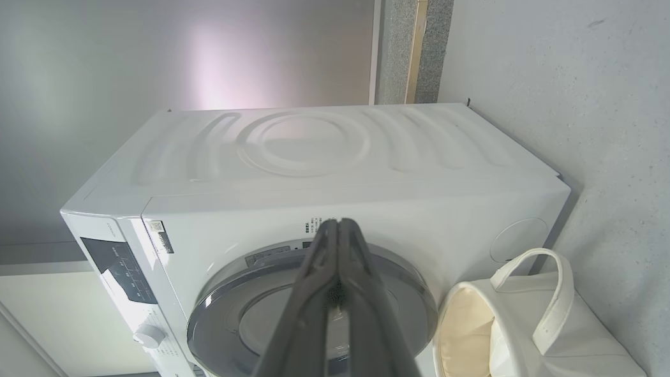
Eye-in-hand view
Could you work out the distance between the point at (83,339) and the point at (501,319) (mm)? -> 1981 millimetres.
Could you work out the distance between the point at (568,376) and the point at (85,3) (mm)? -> 1638 millimetres.
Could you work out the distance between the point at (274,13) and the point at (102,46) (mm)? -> 651 millimetres.
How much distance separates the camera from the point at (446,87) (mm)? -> 972 millimetres.
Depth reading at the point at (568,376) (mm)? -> 407 millimetres.
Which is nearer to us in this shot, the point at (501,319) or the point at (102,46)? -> The point at (501,319).
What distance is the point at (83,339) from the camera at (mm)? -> 1582 millimetres.
